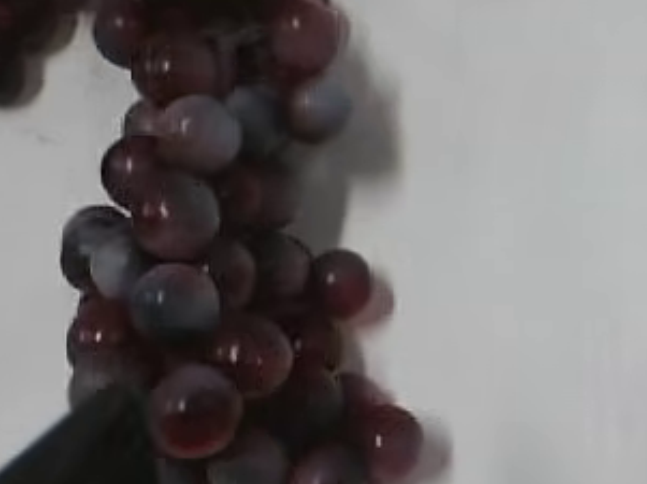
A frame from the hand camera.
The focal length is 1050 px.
Q: Nearer to camera: pixel (54, 452), or pixel (224, 349)?
A: pixel (54, 452)
Q: Pixel (112, 459) or pixel (205, 235), which one's closer?
A: pixel (112, 459)
Q: Is pixel (480, 248) farther from the camera than pixel (140, 454), or is it the other way around?
A: pixel (480, 248)
Q: How far does the camera sit from pixel (342, 104)?
A: about 285 millimetres
Q: How far does pixel (480, 248) sit from pixel (54, 452)?
A: about 194 millimetres
Q: Give me the direct distance from pixel (112, 459) to pixel (205, 235).
A: about 144 millimetres
